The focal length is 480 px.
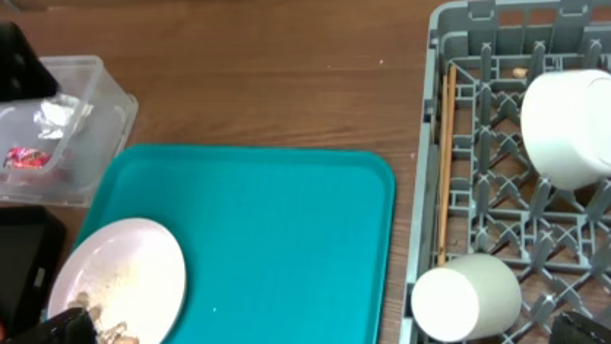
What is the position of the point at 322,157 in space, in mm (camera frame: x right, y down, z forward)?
(22, -18, 595)

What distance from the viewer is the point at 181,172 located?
65.8 centimetres

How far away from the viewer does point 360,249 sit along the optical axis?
533mm

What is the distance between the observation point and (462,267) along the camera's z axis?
391 mm

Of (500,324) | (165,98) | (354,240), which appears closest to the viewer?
(500,324)

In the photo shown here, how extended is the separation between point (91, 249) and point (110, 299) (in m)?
0.074

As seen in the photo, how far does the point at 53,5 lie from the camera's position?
0.950 m

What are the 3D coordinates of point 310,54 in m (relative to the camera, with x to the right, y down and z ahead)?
(0.009, -0.173, 0.698)

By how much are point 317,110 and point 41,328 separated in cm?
57.7

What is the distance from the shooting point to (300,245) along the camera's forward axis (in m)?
0.557

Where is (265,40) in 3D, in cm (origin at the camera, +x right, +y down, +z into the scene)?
(-6.2, -20.6, 73.9)

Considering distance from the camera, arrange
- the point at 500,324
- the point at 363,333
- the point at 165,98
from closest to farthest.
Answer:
the point at 500,324
the point at 363,333
the point at 165,98

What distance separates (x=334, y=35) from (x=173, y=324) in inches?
17.73

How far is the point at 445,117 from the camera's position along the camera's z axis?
54.9 cm

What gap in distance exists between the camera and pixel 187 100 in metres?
0.726

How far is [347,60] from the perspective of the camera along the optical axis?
0.672m

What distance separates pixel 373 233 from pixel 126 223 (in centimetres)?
31.7

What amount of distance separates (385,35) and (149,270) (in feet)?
1.468

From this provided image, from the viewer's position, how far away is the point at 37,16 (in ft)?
3.155

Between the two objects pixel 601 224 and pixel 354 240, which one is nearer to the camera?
pixel 601 224

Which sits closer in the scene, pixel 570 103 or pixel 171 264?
pixel 570 103

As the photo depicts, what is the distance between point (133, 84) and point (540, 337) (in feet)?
2.217

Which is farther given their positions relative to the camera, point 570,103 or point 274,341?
point 274,341
